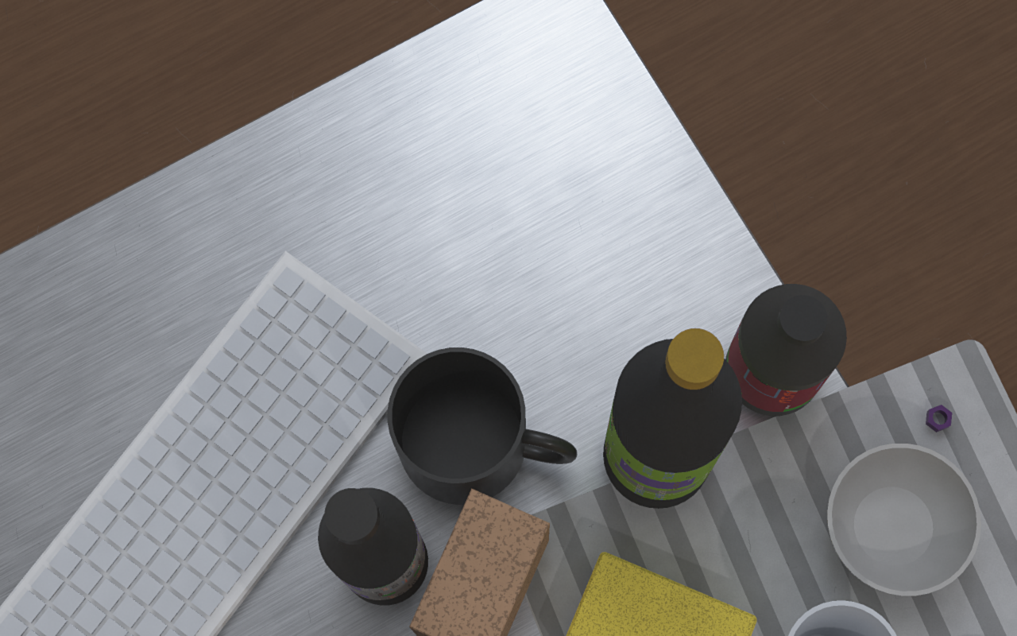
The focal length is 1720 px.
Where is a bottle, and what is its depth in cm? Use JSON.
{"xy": [670, 419], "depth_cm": 98.6}
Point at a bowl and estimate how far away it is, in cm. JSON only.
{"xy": [903, 519], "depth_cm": 119.1}
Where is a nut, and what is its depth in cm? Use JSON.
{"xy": [944, 413], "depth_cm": 120.7}
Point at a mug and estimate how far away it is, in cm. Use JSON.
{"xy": [465, 425], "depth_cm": 121.2}
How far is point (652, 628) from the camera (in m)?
1.146
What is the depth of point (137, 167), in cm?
219.6
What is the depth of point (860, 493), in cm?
119.2
